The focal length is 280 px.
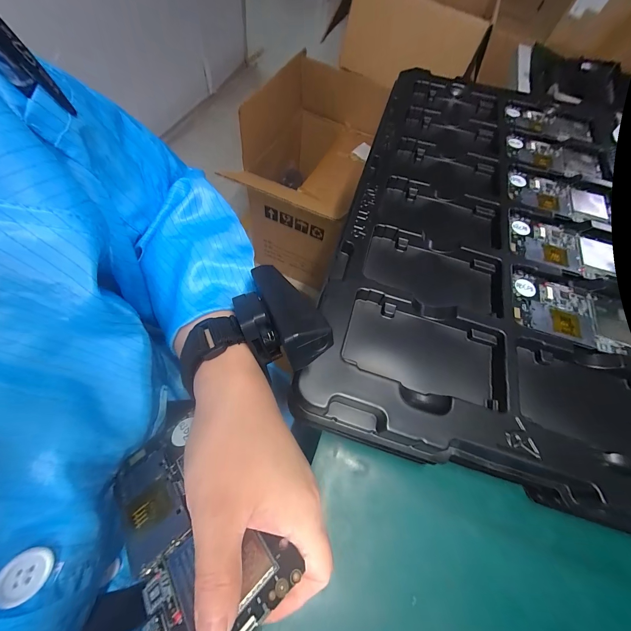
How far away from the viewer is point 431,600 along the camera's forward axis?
194mm

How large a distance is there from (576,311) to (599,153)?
0.303m

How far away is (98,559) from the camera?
0.509 ft

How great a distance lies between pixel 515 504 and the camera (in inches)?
8.89

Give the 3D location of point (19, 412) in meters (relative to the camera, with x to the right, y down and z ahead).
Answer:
(-0.128, 0.042, 0.120)

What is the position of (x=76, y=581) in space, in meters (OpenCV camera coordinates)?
(-0.123, 0.137, 0.142)

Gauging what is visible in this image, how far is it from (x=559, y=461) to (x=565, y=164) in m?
0.395

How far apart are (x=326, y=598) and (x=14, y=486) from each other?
19.6 cm

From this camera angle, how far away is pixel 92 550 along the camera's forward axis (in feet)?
0.491

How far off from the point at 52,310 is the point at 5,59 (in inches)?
3.88

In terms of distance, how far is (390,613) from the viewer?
0.188 meters

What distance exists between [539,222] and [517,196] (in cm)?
4.8

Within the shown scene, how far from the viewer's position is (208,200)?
0.222 metres

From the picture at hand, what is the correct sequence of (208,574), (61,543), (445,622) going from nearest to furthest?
(208,574) < (61,543) < (445,622)

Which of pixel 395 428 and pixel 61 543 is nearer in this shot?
pixel 61 543

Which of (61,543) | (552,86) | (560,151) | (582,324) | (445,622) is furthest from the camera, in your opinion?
(552,86)

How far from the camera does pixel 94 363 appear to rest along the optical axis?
0.149 m

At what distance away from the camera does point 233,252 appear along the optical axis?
0.679 ft

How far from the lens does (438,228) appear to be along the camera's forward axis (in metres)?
0.345

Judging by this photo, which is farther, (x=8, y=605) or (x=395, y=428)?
(x=395, y=428)

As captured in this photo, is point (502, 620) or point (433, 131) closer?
point (502, 620)

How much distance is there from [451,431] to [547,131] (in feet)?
1.588

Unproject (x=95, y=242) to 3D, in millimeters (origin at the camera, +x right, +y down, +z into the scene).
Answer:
(-100, -33, 125)
